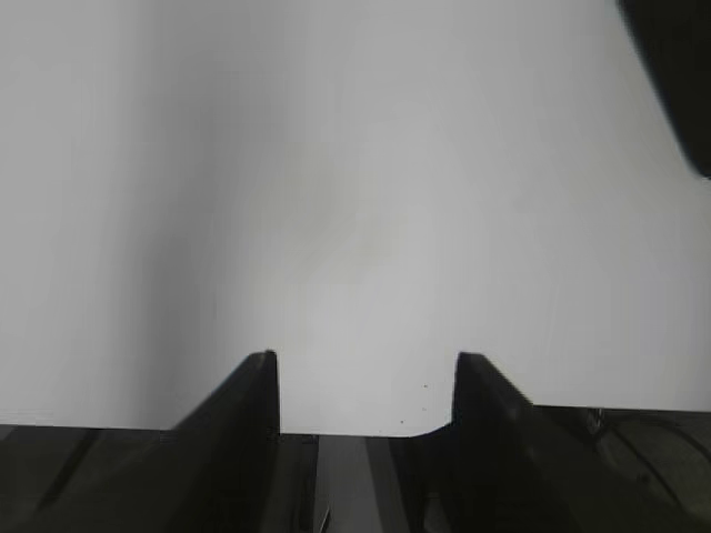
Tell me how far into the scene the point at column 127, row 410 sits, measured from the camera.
33.6 cm or so.

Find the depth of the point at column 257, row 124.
32.2 cm from the camera.

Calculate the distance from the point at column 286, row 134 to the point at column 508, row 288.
It comes to 16.8 cm.

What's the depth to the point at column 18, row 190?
Roughly 31.5 cm.

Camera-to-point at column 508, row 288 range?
Close to 34.8 cm.

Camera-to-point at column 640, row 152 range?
Somewhere near 34.3 cm.

